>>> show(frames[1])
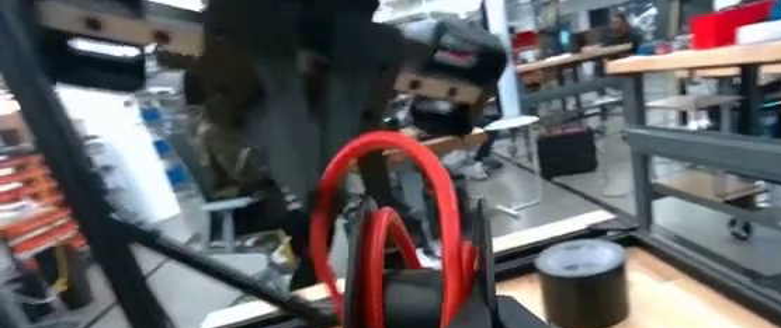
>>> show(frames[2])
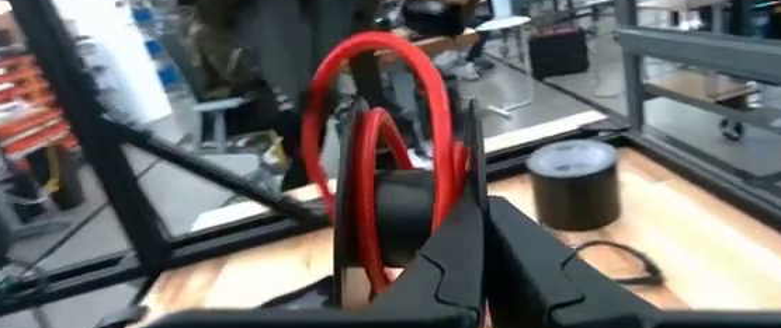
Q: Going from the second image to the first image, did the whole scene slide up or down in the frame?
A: down
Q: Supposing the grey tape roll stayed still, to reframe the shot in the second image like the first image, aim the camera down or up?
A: up
